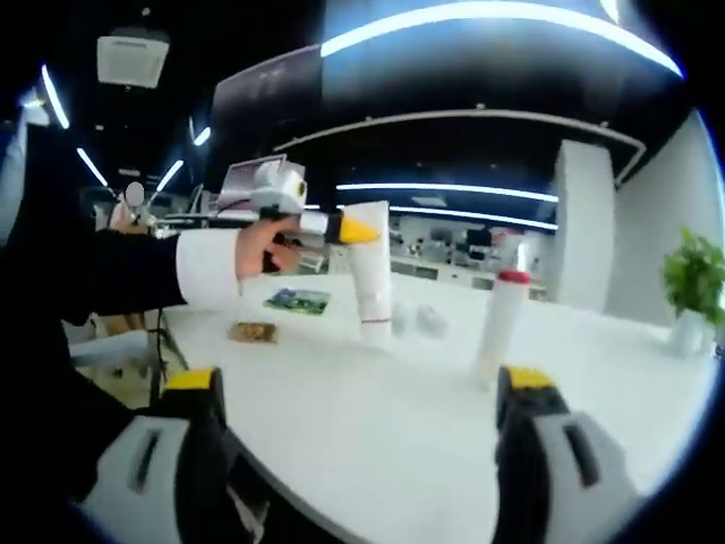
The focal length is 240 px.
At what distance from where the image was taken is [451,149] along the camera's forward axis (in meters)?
3.406

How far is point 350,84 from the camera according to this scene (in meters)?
2.303

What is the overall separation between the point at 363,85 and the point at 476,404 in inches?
125.89

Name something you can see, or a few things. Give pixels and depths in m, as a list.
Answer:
- red cap (513, 277): 0.196 m
- white tabletop (375, 419): 0.165 m

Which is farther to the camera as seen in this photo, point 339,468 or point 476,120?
point 476,120

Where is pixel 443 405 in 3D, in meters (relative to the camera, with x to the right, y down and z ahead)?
(0.078, 0.130, 0.189)

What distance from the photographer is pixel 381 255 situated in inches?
11.73

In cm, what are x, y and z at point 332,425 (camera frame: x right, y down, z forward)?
(-2.2, 12.0, 15.2)

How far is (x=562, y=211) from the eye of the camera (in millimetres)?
2218

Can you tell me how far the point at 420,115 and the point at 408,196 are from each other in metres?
2.796

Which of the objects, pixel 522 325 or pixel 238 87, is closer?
pixel 522 325

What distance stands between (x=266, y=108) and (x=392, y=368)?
94.0cm

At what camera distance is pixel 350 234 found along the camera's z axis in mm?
290

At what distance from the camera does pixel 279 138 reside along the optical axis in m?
4.004

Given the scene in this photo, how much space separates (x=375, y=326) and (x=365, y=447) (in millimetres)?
179

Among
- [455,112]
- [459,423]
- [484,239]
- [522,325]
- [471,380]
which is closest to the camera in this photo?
[459,423]

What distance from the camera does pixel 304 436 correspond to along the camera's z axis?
0.134 m

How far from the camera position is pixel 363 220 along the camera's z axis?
0.299 m
